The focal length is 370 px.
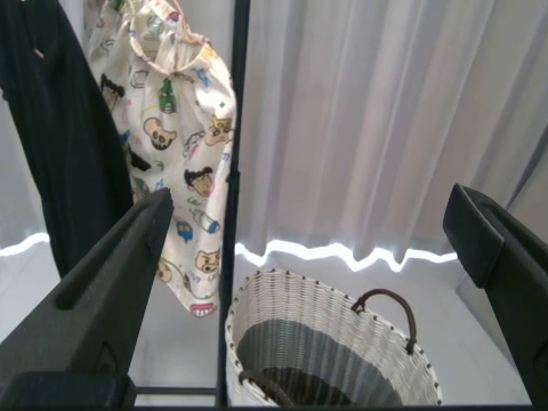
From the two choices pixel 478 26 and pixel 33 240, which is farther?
pixel 33 240

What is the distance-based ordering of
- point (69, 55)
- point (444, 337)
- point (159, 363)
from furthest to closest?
point (444, 337), point (159, 363), point (69, 55)

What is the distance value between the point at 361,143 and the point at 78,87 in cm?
114.1

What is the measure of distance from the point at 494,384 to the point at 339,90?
3.755ft

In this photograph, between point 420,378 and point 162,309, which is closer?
point 420,378

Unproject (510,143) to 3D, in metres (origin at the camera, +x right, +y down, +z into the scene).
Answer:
(0.999, -0.263, 1.503)

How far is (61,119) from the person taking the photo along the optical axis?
0.52 m

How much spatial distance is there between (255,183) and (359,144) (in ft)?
1.45

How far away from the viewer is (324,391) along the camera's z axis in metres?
0.92

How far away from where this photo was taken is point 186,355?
1.15 meters

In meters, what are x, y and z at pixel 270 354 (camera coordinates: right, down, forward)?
(-0.008, 0.382, 0.944)

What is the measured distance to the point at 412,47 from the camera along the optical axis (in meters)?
1.24

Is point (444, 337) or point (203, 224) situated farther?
point (444, 337)

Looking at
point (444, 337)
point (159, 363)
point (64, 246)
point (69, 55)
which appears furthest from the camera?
point (444, 337)

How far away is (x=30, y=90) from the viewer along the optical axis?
20.49 inches

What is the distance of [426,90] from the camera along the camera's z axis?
134.0 cm

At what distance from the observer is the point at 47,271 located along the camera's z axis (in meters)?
1.37

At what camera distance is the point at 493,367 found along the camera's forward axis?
49.43 inches

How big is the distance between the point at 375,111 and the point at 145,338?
1128 mm

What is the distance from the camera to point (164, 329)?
122.3cm

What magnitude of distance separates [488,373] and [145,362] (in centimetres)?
113.8

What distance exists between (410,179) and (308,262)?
564 mm

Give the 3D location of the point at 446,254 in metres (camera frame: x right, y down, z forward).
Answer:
(0.857, 0.237, 1.784)
